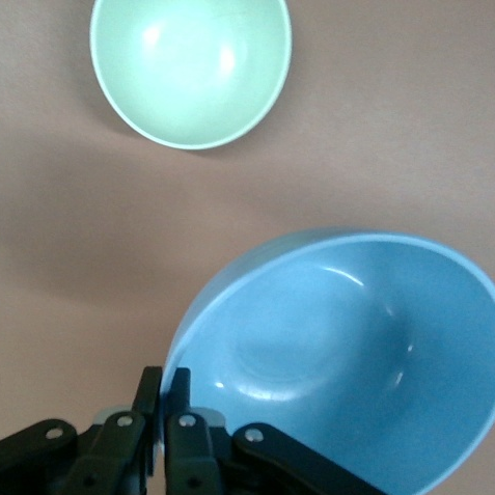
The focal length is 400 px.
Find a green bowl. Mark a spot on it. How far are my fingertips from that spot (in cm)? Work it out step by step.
Where the fingertips would meet: at (165, 405), depth ≈ 16.4 cm
Green bowl: at (191, 72), depth ≈ 31.6 cm
Forward = object depth − fingertip depth = 31.6 − 16.4 = 15.2 cm
Right of the fingertips ≈ 1.1 cm
Down from the fingertips ≈ -20.5 cm
Total distance = √(forward² + right² + down²) = √(15.2² + 1.1² + (-20.5)²) = 25.5 cm
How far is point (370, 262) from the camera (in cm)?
17.1
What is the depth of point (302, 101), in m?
0.34
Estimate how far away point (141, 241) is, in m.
0.37
